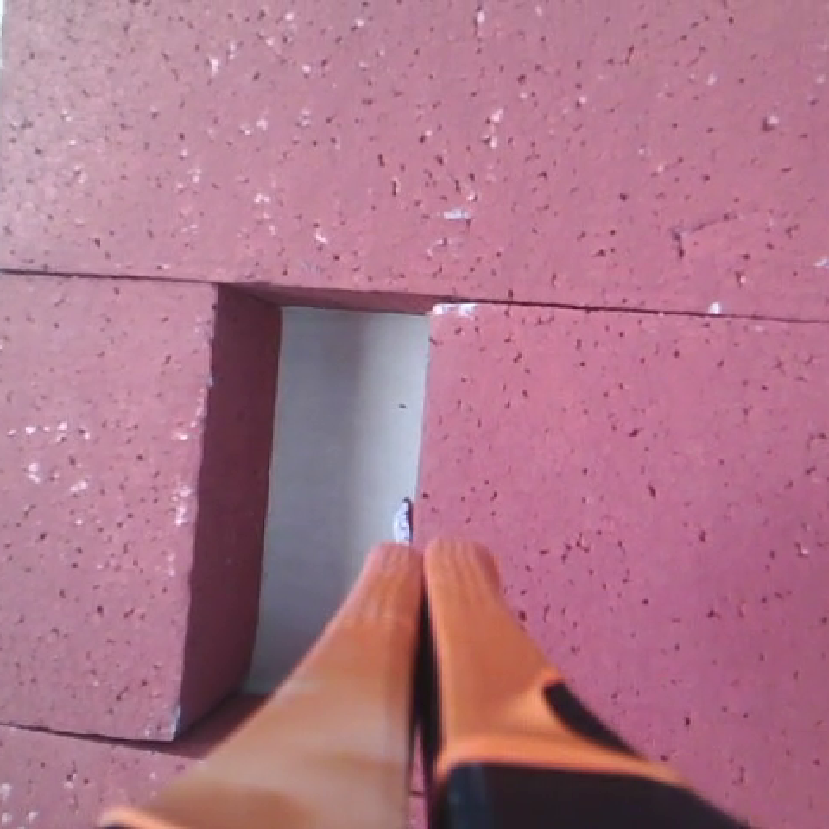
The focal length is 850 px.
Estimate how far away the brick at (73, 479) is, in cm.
22.8
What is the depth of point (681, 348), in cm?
20.2
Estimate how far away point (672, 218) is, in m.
0.204
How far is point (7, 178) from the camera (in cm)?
23.8
